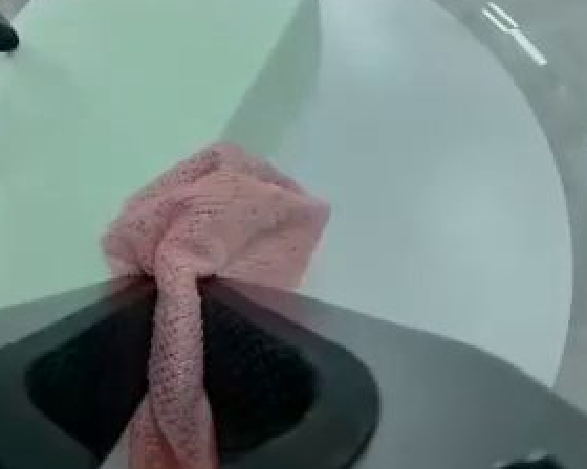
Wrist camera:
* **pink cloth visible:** Yes
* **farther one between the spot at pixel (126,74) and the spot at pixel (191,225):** The spot at pixel (126,74)
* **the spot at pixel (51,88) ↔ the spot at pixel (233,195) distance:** 12.8 cm
